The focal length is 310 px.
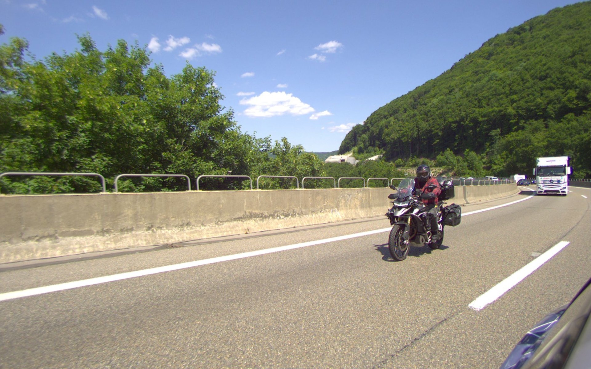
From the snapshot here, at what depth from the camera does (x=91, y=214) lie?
6.32 m

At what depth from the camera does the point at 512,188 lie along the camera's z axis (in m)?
33.9

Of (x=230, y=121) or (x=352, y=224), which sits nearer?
(x=352, y=224)

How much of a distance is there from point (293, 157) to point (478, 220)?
424 inches

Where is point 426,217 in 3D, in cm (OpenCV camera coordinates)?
(254, 67, 577)

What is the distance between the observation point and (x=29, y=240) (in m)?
5.66

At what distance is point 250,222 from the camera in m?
8.72

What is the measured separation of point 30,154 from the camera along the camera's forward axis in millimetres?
9118

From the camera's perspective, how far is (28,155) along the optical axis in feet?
28.9

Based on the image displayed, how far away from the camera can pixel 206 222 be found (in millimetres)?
7890

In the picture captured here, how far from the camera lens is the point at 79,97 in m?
10.5

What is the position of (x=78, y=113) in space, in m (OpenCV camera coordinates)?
(-7.09, -2.17, 10.16)

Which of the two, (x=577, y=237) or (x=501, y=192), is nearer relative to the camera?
(x=577, y=237)

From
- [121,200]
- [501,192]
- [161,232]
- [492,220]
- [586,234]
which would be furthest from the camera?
[501,192]

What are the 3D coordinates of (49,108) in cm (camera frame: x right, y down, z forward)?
(-888, -257, 1119)

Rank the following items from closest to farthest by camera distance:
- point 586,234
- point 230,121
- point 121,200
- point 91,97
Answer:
point 121,200, point 586,234, point 91,97, point 230,121

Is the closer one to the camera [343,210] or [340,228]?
[340,228]

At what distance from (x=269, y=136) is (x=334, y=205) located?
740 cm

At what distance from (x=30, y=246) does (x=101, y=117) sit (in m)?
6.21

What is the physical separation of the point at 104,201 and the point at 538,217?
15.1 m

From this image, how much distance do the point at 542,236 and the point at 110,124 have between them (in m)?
13.9

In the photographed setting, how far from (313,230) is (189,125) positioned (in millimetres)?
10026

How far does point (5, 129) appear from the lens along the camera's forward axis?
9671mm
